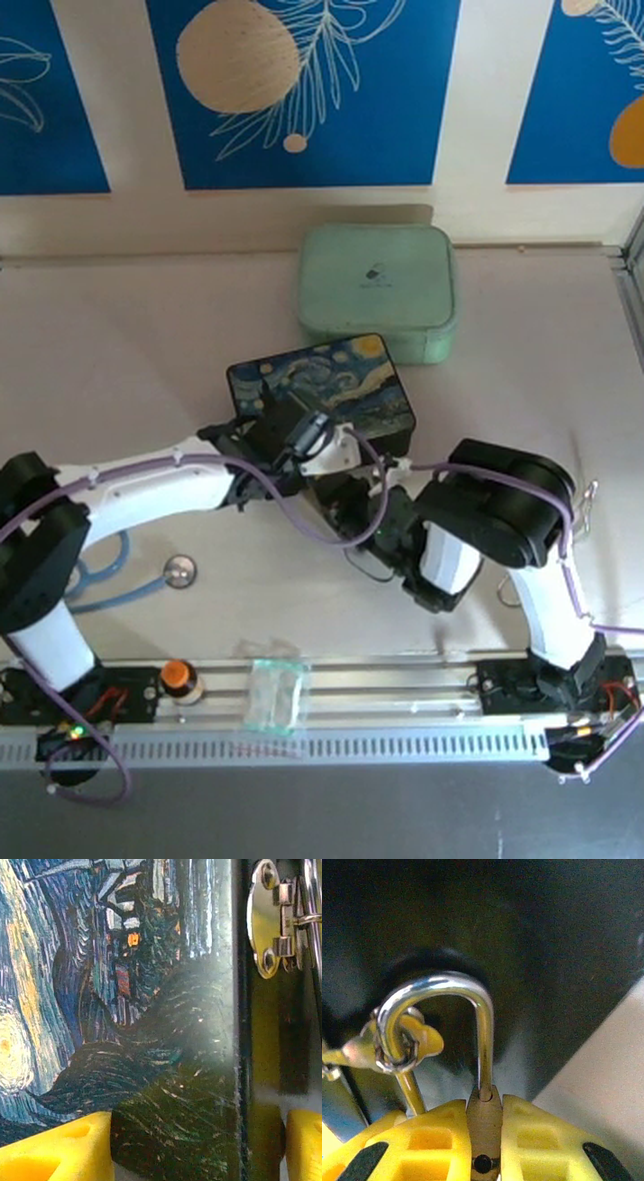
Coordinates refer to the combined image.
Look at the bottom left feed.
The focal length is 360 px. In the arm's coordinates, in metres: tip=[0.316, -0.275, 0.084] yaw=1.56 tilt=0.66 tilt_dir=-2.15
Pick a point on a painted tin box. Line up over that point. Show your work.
Painted tin box: at (71, 963)
Going straight down, the gripper lands at: (204, 1131)
Offset right in the image ~ -0.028 m
Offset up in the image ~ 0.045 m
Image right, in the arm's axes = (cos(yaw), sin(yaw)) = (cos(1.56), sin(1.56)) = (0.011, 1.000)
Image up, in the arm's axes = (-sin(yaw), cos(yaw)) = (-1.000, 0.011)
Move = offset right * image right + offset up * image up = -0.028 * (0.011, 1.000) + 0.045 * (-1.000, 0.011) = (-0.045, -0.028) m
Target = tip + move = (0.316, -0.275) + (-0.045, -0.028) = (0.271, -0.303) m
Distance to move = sqrt((-0.045)**2 + (-0.028)**2) = 0.053 m
Already lined up (within 0.02 m)? 0.053 >= 0.02, so no
